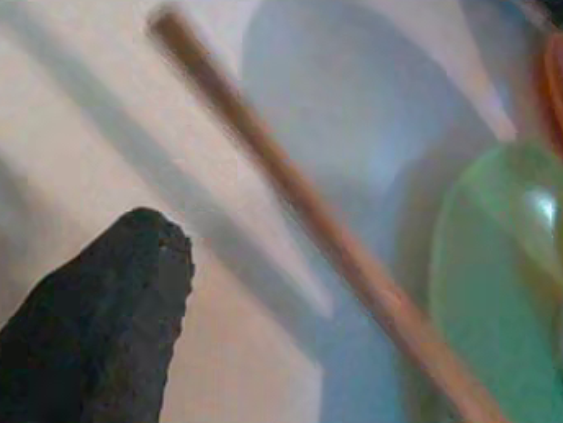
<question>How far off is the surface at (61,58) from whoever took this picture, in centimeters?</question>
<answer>14.4 cm</answer>
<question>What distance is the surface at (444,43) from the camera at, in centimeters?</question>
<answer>28.7 cm</answer>
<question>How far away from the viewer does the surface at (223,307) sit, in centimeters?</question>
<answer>14.3 cm</answer>
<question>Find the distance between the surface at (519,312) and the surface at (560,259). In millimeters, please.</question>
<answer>51 mm</answer>
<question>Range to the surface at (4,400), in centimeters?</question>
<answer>6.4 cm</answer>
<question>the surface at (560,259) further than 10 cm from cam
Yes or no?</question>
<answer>yes</answer>
